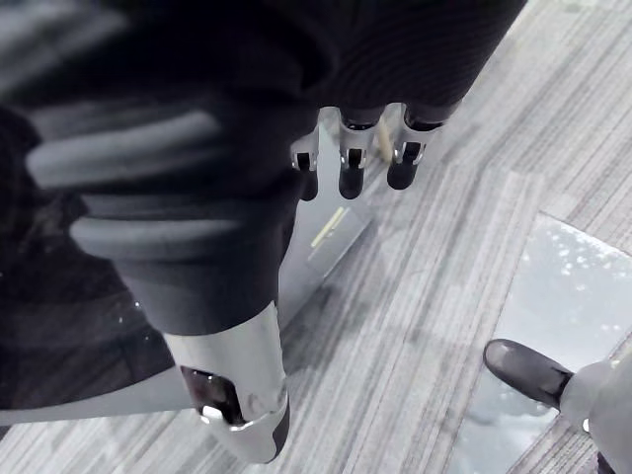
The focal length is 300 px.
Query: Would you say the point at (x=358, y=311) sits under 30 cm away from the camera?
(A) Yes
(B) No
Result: (B) No
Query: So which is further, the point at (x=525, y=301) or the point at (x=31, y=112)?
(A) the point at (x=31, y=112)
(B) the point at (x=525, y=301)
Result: (B) the point at (x=525, y=301)
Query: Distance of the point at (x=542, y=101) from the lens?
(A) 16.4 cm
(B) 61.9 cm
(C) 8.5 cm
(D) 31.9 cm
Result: (B) 61.9 cm
